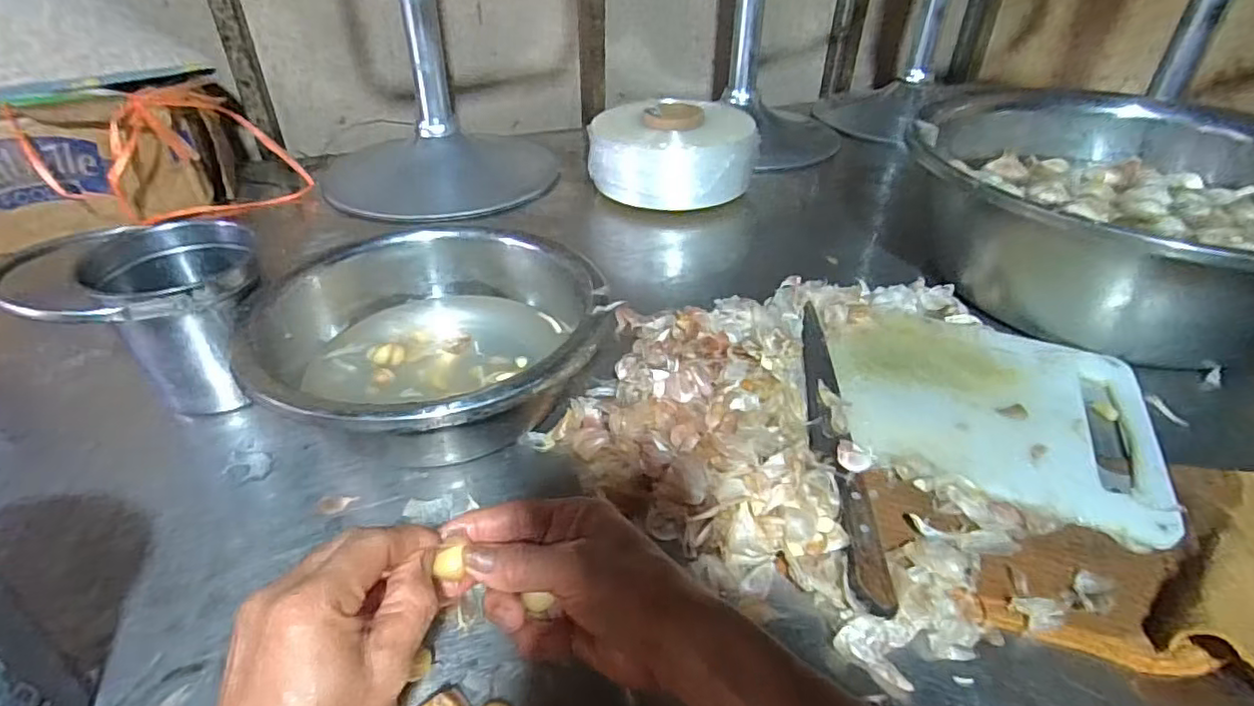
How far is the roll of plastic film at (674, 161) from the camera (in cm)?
92.6
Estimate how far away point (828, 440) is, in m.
0.510
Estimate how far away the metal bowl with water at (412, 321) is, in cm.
53.7
